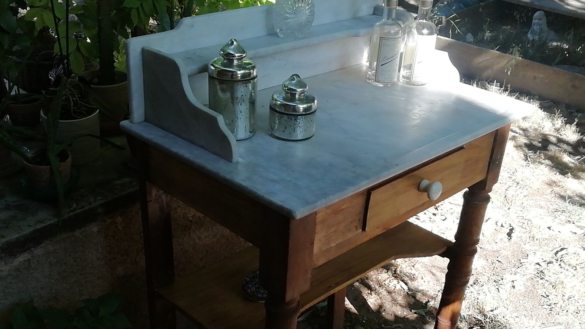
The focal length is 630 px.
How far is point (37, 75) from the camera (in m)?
1.877
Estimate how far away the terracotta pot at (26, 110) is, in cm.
171.4
